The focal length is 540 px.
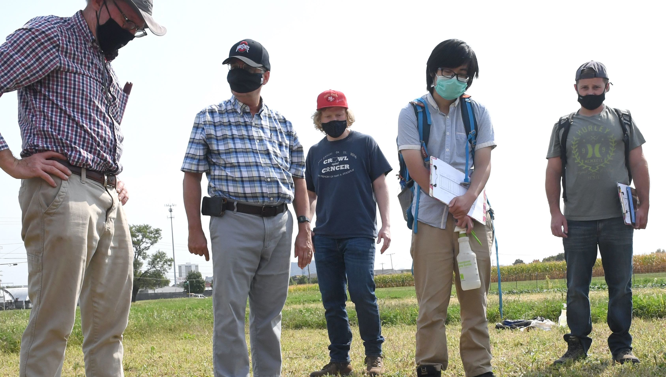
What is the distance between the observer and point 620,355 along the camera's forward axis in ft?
13.5

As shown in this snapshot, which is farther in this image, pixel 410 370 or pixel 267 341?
pixel 410 370

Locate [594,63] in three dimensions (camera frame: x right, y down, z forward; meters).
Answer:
(2.19, -1.04, 4.52)

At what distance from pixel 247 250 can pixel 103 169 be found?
1002 millimetres

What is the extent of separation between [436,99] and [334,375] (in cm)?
232

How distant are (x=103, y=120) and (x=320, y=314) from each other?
7.54 metres

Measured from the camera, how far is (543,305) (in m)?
8.95

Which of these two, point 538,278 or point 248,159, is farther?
point 538,278

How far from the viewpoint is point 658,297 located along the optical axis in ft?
27.3

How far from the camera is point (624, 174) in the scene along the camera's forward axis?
439 cm

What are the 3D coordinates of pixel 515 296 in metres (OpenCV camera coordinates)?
(5.79, 3.43, 17.14)

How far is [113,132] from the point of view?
309cm

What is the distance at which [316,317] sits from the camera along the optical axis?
959 cm

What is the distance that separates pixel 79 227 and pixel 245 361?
1339 mm

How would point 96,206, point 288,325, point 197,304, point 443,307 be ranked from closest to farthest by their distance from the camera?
point 96,206, point 443,307, point 288,325, point 197,304

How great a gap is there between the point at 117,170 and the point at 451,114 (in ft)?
7.28

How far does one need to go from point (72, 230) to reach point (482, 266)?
247cm

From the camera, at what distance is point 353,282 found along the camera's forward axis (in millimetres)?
4676

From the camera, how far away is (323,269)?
4840 mm

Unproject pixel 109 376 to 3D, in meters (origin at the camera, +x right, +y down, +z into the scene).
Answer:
(-1.24, 1.04, 3.00)

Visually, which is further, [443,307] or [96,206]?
[443,307]

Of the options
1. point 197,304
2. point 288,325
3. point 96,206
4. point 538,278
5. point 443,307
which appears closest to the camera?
point 96,206

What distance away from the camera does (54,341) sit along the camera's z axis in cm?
267
